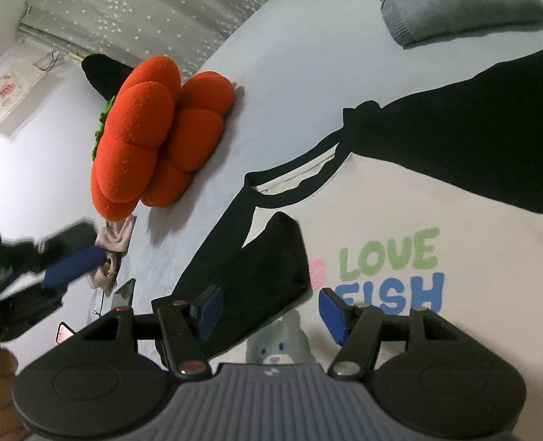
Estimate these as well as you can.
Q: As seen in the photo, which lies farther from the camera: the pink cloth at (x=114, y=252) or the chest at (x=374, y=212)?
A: the pink cloth
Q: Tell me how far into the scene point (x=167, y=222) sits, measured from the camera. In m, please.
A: 0.549 metres
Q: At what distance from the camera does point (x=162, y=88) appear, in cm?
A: 40.2 centimetres
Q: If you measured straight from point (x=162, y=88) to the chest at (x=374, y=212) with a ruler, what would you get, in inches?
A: 16.5 inches
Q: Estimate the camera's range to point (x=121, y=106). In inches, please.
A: 14.8 inches
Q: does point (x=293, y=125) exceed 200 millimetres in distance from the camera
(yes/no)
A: yes
